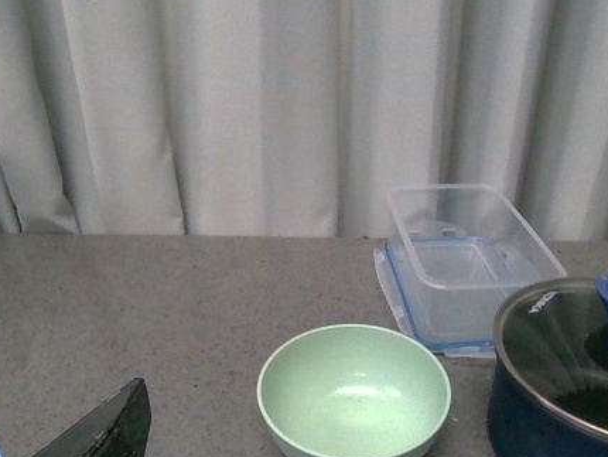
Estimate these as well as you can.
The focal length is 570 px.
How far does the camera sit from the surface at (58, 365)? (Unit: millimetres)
500 millimetres
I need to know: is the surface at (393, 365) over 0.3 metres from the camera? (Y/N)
Y
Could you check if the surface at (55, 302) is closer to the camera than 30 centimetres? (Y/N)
N
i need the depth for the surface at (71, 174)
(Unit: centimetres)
70 centimetres
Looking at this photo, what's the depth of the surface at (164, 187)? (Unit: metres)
0.68 metres
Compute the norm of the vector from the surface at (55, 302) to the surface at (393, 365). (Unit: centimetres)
37 centimetres
